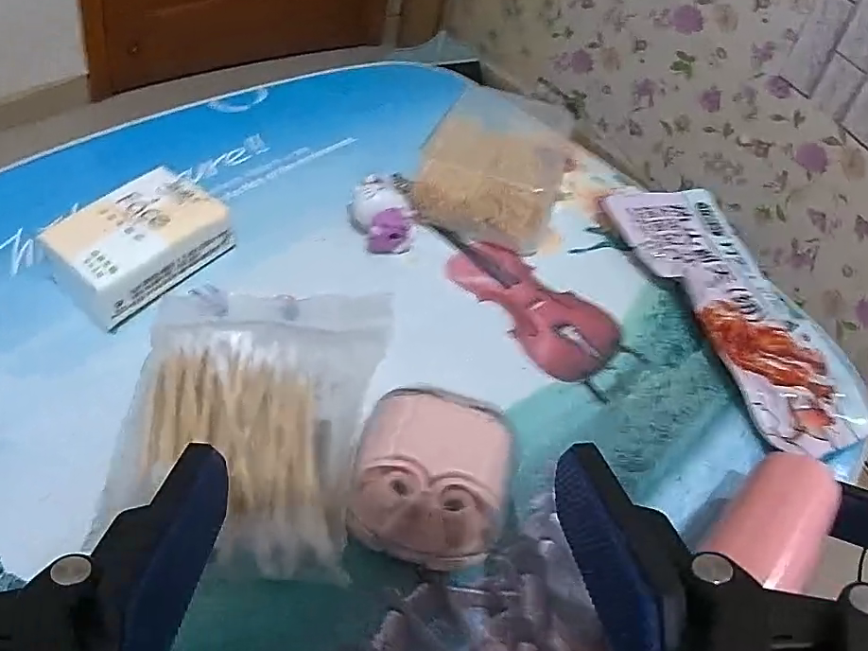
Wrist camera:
Prompt: The small yellow-white box at x=117, y=254 doesn't move. Which direction in the frame, up or down, does the snack packet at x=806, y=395 have to travel to reach it?
Response: up

Prompt: Is the pink holder at x=438, y=454 less broad than 2.7 cm? (yes/no)
Response: No.

Prompt: which way does the snack packet need to move to get to the pink holder at x=438, y=454? left or right?
Response: left

Prompt: If the pink holder at x=438, y=454 marks the destination, how far should the small yellow-white box at x=117, y=254 travel left/right, up/down and forward/back as the camera sees it? Answer in cm.
Response: right by 10.7; down by 5.5; back by 4.3

